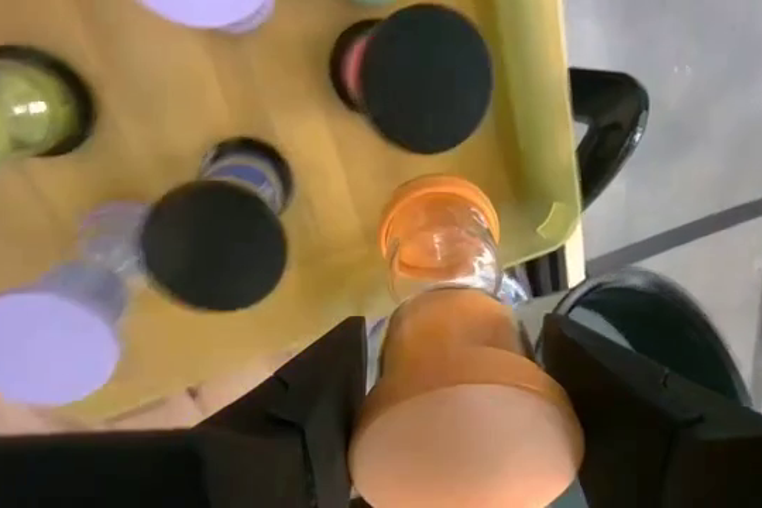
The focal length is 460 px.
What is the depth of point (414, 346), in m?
0.090
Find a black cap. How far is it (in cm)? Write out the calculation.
Location: (210, 233)
Edge pixels: (141, 244), (285, 244)
Apparent span = 285 − 141 = 144 px
Physical span ≈ 4.4 cm
Distance from the camera = focal length × physical span ÷ apparent span = 460 × 4.4 ÷ 144 = 14.1 cm
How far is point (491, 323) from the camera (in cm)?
9.3
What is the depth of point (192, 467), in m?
0.035
